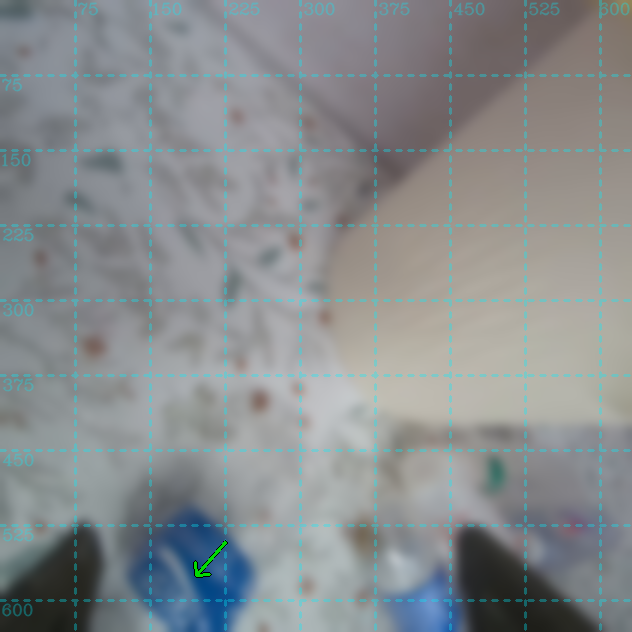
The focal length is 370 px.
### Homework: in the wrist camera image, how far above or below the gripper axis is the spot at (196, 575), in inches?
4.1 inches down

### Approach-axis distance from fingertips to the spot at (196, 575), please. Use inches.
2.4 inches

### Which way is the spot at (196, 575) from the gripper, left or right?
left

